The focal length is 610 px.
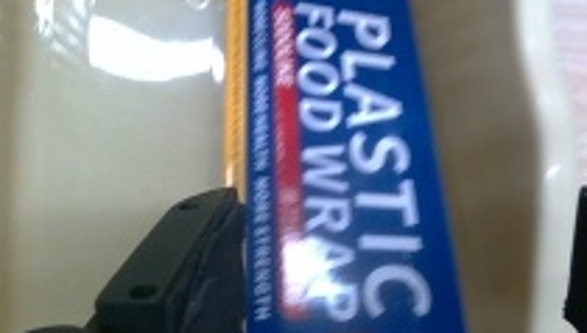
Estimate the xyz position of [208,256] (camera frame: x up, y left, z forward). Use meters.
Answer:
(-0.012, 0.011, 0.084)

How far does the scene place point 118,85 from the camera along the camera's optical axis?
0.858ft

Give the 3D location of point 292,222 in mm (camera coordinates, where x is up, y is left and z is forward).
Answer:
(-13, 0, 136)

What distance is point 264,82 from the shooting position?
151mm

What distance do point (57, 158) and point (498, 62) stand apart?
186 mm

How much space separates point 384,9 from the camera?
0.171m

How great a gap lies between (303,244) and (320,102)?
0.122 feet

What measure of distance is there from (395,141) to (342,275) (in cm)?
3.8

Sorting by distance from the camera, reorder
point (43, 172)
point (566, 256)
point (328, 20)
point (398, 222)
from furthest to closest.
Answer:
point (43, 172) > point (328, 20) > point (398, 222) > point (566, 256)

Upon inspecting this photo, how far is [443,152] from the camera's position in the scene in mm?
158

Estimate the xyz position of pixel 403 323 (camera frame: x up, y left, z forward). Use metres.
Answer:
(-0.035, -0.025, 0.131)

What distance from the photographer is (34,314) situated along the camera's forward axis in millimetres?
257

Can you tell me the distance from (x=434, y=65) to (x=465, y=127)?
0.024 meters

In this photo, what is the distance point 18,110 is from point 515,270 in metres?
0.204

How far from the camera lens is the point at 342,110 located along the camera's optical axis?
151 mm

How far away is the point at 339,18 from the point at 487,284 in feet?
0.262

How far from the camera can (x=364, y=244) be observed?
5.39 inches

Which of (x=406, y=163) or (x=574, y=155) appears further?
(x=406, y=163)

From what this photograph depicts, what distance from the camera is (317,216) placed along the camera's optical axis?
0.138m

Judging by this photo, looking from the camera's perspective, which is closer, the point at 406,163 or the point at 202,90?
the point at 406,163

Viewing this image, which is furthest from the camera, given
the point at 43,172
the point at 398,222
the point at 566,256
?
the point at 43,172

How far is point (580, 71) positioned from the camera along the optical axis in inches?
11.52
